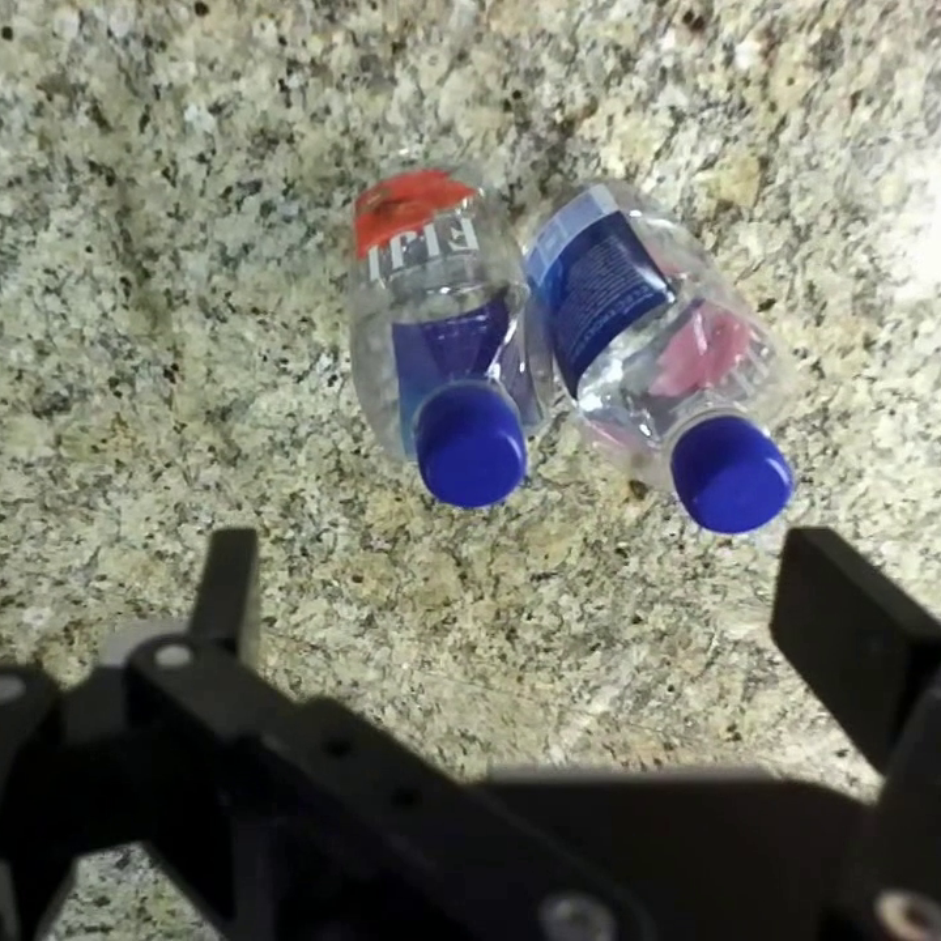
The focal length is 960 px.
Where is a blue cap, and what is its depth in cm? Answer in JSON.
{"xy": [732, 475], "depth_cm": 27.1}
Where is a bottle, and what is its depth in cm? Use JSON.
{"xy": [673, 363], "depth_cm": 29.7}
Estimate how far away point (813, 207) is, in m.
0.408
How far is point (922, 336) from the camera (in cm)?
44.3
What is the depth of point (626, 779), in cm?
9.8
